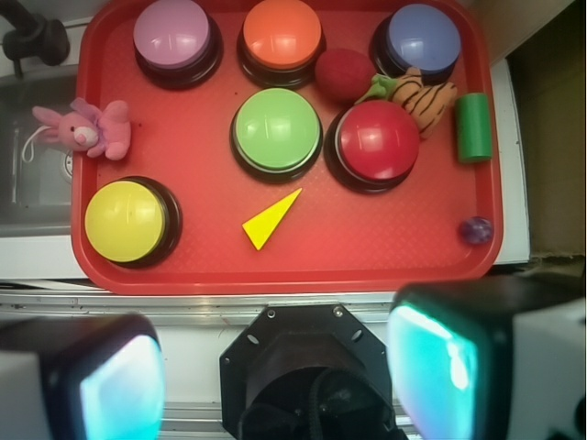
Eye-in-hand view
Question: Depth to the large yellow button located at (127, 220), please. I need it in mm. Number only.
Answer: 255

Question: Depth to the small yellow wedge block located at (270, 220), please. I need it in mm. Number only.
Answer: 276

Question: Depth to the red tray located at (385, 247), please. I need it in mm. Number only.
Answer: 288

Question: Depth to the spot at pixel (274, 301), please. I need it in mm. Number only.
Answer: 280

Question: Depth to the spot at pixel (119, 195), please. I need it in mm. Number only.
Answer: 255

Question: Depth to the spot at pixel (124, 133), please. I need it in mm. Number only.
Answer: 272

